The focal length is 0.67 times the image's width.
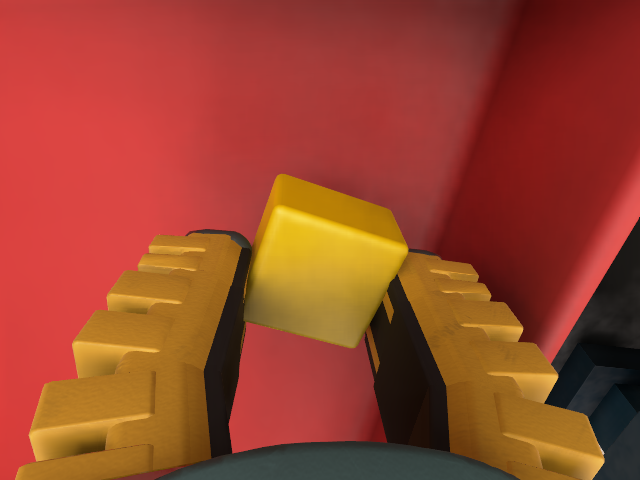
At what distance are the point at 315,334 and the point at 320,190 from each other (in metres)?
0.039

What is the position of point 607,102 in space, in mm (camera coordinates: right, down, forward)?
(57, -27, 86)

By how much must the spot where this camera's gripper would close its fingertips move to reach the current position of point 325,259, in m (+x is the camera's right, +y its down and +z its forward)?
(0.003, -0.014, -0.012)

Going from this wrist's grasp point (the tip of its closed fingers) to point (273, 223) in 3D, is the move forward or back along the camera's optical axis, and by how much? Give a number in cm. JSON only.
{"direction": "back", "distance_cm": 1.7}

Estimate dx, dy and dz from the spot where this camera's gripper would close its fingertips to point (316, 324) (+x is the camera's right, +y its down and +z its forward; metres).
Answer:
(0.001, 0.003, -0.003)

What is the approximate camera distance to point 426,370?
82mm

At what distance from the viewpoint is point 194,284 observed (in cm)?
9.2

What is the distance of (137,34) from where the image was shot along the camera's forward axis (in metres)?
0.128

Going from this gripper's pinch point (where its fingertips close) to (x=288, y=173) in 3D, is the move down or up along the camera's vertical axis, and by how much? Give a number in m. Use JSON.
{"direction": "up", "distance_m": 0.042}

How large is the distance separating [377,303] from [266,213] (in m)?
0.037

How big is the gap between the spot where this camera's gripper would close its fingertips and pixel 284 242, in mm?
25

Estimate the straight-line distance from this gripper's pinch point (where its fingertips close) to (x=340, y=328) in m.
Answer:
0.009

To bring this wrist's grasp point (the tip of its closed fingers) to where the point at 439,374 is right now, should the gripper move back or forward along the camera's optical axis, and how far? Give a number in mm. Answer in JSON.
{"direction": "back", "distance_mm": 35}

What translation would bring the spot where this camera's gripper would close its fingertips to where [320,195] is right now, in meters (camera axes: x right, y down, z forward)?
(0.002, -0.031, -0.004)

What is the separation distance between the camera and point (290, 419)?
8.64 inches

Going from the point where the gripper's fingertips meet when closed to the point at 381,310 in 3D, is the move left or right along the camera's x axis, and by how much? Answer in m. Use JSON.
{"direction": "right", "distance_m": 0.018}

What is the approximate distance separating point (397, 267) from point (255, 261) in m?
0.035

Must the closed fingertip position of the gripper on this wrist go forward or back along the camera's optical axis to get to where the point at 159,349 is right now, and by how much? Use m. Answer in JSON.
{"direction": "back", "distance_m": 0.043}

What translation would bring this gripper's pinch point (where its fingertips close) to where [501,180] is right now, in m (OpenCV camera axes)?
(0.054, -0.036, 0.006)

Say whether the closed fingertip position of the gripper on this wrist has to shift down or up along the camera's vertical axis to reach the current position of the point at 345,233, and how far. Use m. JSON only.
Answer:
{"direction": "up", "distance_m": 0.021}
